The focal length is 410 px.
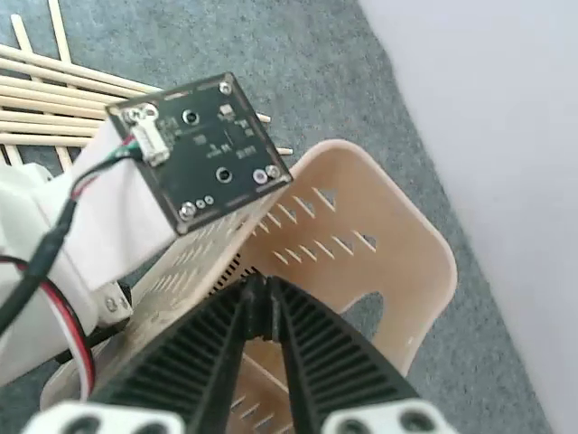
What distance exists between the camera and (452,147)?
14.32 inches

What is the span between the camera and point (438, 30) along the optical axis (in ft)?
1.11

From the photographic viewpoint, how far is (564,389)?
14.24 inches

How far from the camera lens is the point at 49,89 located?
0.24 metres

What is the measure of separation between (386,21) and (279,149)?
0.17 metres

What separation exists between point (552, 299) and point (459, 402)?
11.6cm

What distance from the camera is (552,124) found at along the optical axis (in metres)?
0.29

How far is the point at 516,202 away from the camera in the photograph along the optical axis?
13.23 inches

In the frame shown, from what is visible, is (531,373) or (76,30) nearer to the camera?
(76,30)

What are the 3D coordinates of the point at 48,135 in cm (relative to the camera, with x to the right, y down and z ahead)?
(-14.8, -4.9, 24.2)

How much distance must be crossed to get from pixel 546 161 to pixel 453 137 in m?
0.08

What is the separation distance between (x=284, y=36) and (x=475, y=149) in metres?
0.18

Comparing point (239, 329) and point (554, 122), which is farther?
point (554, 122)

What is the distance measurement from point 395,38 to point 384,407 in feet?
1.21

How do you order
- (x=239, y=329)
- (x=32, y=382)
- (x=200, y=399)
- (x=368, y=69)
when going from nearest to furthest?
(x=200, y=399), (x=239, y=329), (x=32, y=382), (x=368, y=69)

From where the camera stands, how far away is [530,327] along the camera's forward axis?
0.37 meters

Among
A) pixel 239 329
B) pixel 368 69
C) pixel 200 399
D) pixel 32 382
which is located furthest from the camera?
pixel 368 69

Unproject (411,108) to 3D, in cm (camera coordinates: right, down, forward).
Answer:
(10.5, -10.1, 37.8)

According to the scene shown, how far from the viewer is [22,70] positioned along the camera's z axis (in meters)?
0.24

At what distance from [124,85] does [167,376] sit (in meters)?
0.23

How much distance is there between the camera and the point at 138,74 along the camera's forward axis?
0.27m

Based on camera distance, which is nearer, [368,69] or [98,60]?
[98,60]

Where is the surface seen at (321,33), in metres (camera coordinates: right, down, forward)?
(0.020, -0.157, 0.348)
